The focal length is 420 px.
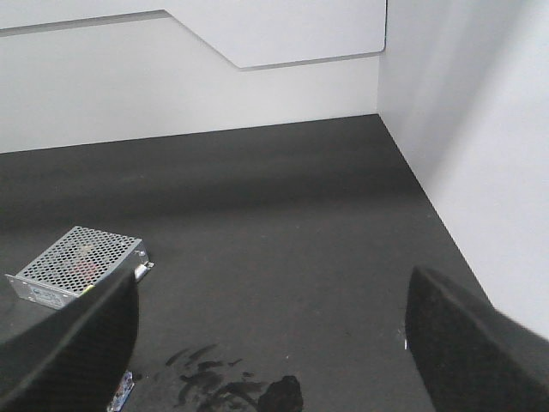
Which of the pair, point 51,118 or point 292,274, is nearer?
point 292,274

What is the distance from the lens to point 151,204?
2.166 ft

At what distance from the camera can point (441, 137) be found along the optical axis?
53.2 cm

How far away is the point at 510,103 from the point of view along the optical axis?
370mm

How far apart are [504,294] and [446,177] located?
0.167 metres

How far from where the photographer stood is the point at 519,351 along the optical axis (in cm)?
7.7

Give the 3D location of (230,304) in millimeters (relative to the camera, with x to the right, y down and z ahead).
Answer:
(-47, 123, 470)

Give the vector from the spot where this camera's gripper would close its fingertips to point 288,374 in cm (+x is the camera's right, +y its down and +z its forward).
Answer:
(1.4, 13.6, 27.1)

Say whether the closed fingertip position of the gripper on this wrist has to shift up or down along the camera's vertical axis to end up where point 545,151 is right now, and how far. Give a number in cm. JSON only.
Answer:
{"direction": "up", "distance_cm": 6.2}

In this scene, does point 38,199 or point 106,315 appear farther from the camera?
point 38,199

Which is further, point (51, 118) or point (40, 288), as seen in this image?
point (51, 118)

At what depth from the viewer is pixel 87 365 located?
0.089m

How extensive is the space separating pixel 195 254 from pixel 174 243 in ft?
0.139

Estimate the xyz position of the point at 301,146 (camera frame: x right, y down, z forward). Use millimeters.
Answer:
(52, -85, 771)

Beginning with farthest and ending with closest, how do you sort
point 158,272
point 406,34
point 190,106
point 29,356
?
point 190,106
point 406,34
point 158,272
point 29,356

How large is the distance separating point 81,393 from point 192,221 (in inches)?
20.80

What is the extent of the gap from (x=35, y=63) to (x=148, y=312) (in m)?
0.561

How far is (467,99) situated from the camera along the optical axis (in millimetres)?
453

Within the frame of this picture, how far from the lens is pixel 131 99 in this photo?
0.826 m

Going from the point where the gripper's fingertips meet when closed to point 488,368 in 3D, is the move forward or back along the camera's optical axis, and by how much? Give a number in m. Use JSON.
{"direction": "back", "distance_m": 0.039}

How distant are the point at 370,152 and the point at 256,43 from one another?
0.906 ft

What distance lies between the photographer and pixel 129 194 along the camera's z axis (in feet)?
2.271

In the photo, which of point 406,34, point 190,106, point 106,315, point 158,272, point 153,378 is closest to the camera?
point 106,315

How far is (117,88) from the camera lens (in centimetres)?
81.2

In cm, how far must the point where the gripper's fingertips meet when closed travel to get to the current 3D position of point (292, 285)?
37.2

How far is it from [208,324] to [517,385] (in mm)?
408

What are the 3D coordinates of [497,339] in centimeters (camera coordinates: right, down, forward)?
(4.3, 2.8, 8.1)
